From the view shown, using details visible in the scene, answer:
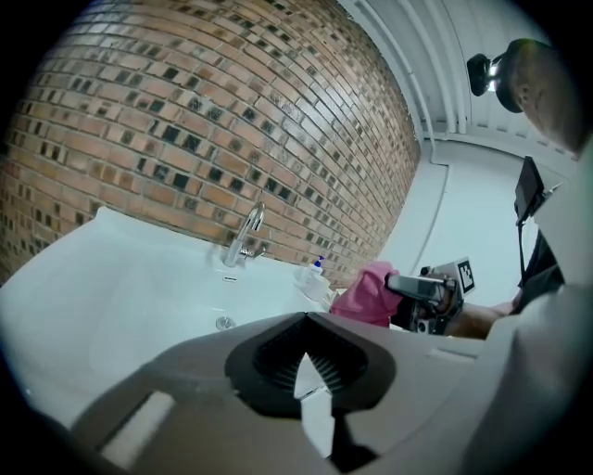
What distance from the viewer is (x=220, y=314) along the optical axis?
0.339 m

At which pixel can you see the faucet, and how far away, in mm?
(234,250), 470 mm

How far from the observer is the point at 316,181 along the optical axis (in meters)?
0.626

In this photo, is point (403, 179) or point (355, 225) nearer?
point (355, 225)

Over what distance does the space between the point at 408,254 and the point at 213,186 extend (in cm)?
154.8

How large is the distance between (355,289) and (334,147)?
0.670 m

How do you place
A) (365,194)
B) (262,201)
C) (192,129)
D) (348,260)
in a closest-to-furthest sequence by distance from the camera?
1. (192,129)
2. (262,201)
3. (365,194)
4. (348,260)

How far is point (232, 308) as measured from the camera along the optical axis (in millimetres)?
375

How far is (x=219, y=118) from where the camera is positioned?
33.3 cm

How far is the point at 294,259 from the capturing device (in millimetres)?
738

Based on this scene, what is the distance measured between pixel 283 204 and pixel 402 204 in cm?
136.1

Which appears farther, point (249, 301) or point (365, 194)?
point (365, 194)

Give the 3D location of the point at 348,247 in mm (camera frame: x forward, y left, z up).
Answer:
(968, -358, -54)

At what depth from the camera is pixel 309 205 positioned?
0.660 metres

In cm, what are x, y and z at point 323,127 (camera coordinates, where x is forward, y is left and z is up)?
(53.4, -11.4, 51.3)

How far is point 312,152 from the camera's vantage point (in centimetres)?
55.8

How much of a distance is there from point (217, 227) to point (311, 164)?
47.6 centimetres

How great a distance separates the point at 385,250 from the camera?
129.3 centimetres
